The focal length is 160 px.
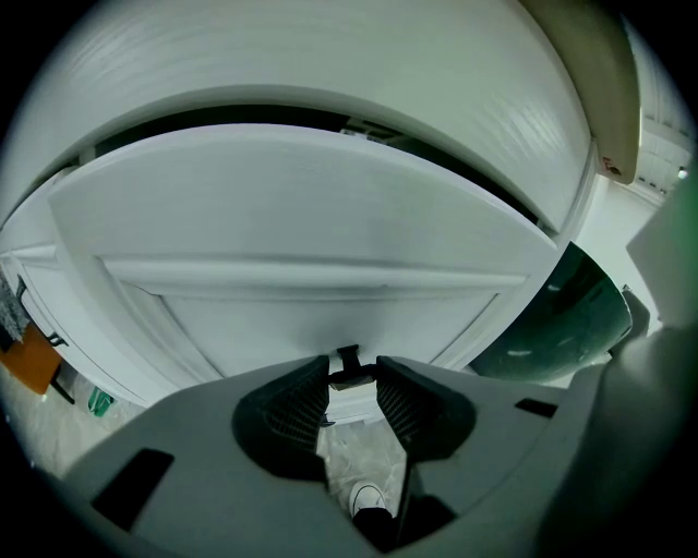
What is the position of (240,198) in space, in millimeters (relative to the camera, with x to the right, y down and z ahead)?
(-32, -23, 41)

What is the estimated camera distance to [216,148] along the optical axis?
0.030 metres

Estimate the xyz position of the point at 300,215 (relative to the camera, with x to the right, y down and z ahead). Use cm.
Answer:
(-1.5, -2.0, 4.9)

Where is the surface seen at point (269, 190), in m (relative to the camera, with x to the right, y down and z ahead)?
(-0.023, -0.026, 0.042)

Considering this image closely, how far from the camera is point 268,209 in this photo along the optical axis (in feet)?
0.149

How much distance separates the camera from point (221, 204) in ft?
0.132

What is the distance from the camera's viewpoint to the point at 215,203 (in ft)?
0.129

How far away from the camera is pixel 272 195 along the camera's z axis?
4.3 cm

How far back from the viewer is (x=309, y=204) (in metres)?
0.048

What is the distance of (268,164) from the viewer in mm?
38

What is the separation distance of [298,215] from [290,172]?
0.043ft

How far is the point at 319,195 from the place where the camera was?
0.047m

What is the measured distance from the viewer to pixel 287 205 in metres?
0.046
